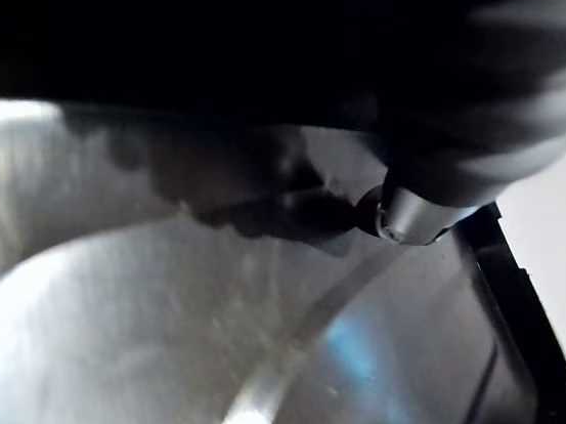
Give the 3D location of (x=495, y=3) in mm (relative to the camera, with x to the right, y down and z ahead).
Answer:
(59, -57, 86)

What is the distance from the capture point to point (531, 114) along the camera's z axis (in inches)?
4.18

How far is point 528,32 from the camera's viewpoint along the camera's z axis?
9.0 cm

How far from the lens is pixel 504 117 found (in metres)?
0.108

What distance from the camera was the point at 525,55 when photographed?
0.304 feet

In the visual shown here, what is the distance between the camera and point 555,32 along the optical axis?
0.088m

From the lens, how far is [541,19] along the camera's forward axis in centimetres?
8.6

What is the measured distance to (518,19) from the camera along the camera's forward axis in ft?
0.289

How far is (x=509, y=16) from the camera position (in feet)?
0.288

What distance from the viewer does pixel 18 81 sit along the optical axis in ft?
0.456
